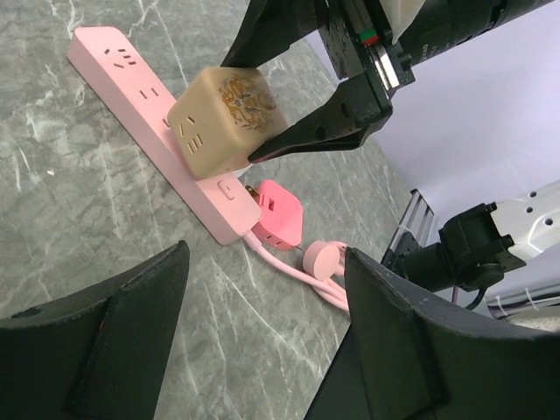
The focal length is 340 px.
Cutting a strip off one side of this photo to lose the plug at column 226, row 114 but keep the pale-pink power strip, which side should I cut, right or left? right
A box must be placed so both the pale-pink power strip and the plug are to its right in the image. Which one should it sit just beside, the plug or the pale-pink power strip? the pale-pink power strip
